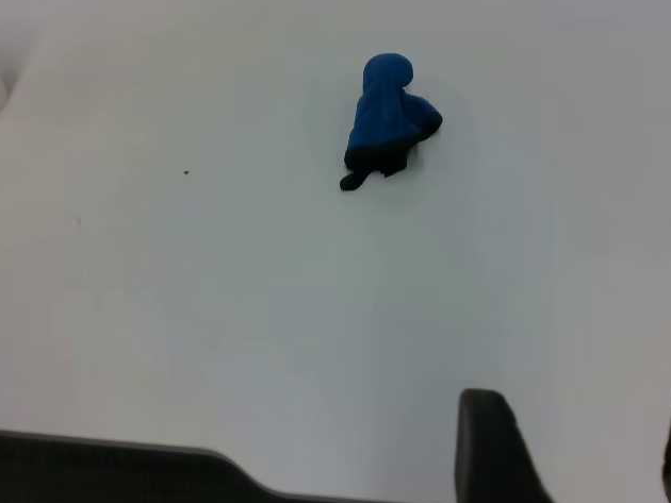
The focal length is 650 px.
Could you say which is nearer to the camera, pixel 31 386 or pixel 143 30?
pixel 31 386

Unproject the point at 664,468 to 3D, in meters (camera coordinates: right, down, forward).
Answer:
(0.228, 0.151, 0.453)

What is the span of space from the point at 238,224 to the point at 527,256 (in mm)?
246

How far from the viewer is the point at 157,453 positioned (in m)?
0.454

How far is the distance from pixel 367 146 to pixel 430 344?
0.185 meters

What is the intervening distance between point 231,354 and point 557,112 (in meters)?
0.382

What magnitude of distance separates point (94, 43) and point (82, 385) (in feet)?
1.220

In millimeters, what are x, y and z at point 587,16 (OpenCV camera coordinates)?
(265, -248, 692)

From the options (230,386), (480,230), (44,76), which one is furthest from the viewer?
(44,76)

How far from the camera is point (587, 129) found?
61.3 centimetres

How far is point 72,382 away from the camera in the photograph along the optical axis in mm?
484

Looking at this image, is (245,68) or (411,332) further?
(245,68)

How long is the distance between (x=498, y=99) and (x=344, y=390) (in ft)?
1.082

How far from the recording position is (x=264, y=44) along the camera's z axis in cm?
67.2

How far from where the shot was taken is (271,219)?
56.1cm

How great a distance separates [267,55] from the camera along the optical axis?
2.174ft

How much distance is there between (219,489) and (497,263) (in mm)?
279

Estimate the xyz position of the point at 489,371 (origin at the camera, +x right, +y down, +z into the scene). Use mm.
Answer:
(116, 91, 489)

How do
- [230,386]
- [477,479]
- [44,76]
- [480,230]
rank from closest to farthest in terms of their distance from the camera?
[477,479] < [230,386] < [480,230] < [44,76]

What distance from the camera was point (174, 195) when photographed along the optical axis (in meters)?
0.574

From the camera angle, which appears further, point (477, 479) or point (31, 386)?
point (31, 386)

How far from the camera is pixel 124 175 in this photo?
0.585 m

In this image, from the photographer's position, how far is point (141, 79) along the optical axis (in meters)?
0.646
